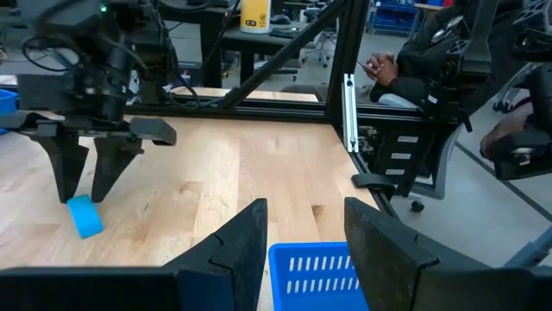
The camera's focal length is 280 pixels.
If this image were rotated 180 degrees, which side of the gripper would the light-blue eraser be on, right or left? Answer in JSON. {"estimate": "right"}
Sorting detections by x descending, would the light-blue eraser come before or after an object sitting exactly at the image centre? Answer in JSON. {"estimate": "after"}
